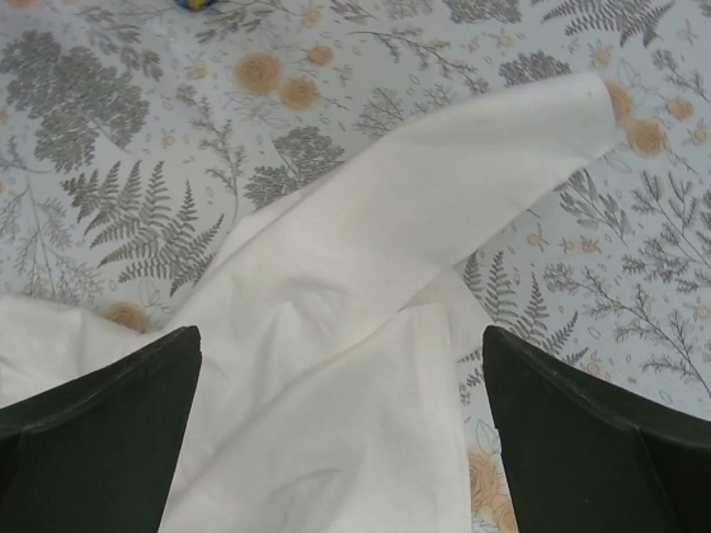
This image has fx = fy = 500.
camera to the point at x=126, y=60 distance pls
I need it in millimetres. Format: JSON Answer: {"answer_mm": 432}
Estimate how far from the lens the point at x=439, y=269 is. I need it in millimetres. Format: JSON Answer: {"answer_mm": 382}
Find the depth of the point at x=697, y=501. I need it in millimetres. Format: JSON Answer: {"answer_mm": 58}
